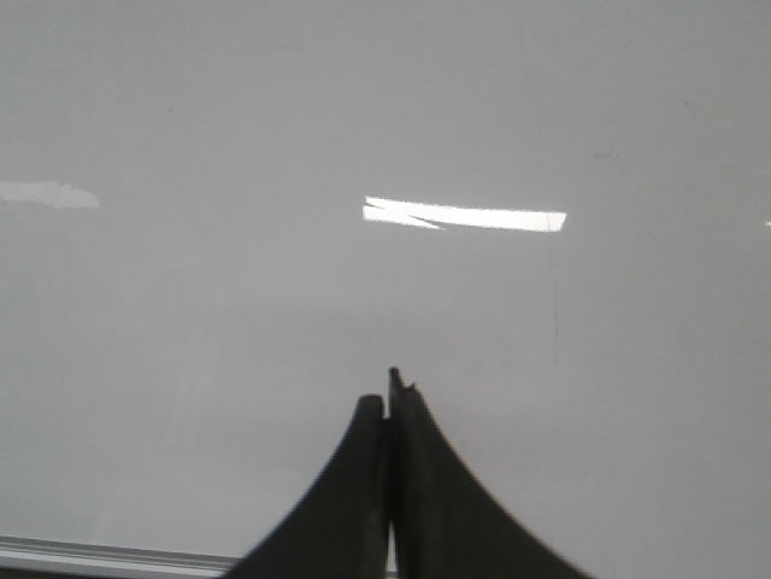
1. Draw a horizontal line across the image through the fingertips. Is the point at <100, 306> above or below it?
above
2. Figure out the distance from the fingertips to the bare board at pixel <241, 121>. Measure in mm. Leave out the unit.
258
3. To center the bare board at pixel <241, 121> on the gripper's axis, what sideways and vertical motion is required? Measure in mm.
left 80, up 36
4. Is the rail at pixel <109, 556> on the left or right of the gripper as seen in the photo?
left
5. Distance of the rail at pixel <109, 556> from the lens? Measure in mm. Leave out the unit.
334
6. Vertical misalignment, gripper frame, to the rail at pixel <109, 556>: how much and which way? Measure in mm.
down 193
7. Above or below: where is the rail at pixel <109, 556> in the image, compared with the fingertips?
below
